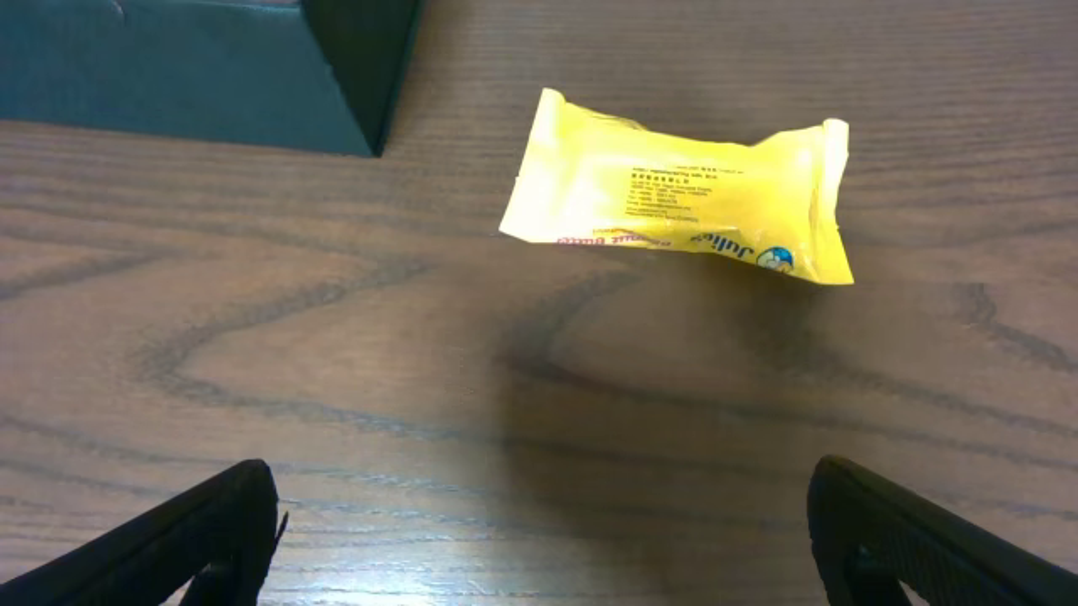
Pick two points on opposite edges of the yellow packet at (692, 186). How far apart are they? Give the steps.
Real size ≈ 12.0 cm
Edges: (520, 169), (837, 202)
Apparent size = √((837 - 520)² + (202 - 169)²) = 319 px
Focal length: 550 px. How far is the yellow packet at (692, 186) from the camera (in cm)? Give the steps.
Depth = focal length · real size / apparent size = 550 · 12.0 / 319 = 20.7 cm
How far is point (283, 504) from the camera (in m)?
0.189
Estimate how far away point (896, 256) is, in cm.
21.5
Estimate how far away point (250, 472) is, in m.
0.091
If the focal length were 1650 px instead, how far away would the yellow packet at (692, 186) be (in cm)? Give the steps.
Depth = focal length · real size / apparent size = 1650 · 12.0 / 319 = 62.1 cm
